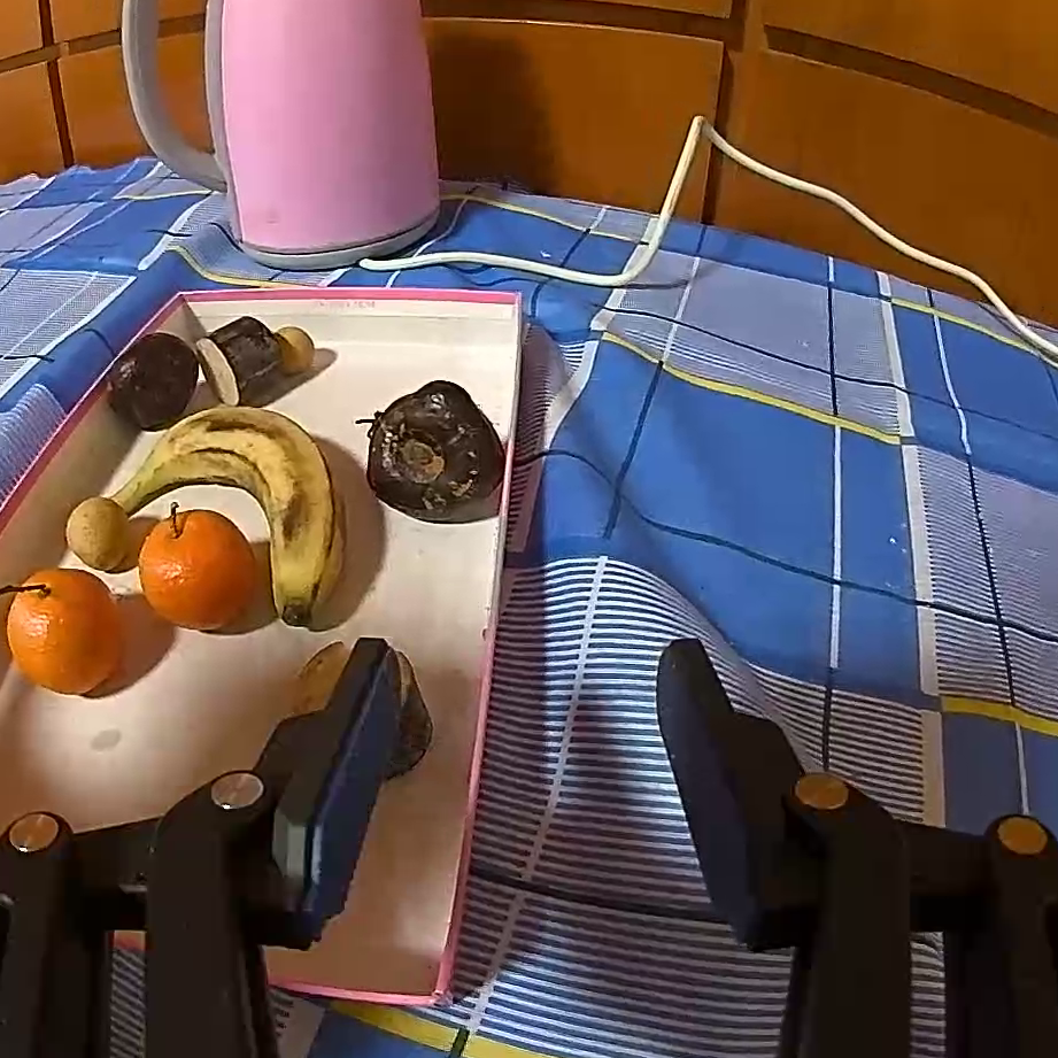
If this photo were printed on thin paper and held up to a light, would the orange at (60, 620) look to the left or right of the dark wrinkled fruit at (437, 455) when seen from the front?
left
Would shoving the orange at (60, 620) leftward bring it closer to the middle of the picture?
no
